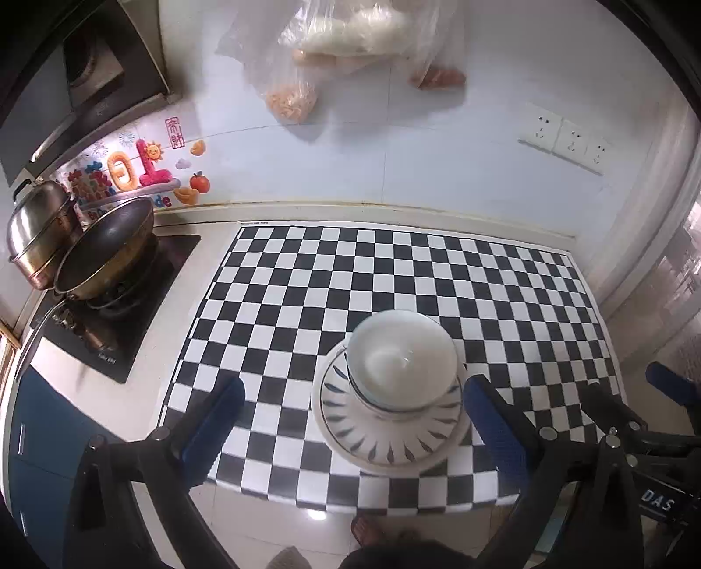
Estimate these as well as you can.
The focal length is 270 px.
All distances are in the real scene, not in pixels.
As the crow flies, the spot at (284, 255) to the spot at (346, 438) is 15.1 inches.
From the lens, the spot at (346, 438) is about 12.1 inches away.
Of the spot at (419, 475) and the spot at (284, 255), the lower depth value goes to the spot at (419, 475).
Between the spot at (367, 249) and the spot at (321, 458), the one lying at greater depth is the spot at (367, 249).
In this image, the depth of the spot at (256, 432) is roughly 13.0 inches.
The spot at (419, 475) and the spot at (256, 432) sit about 9.3 inches from each other.
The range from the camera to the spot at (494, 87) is 12.9 inches.
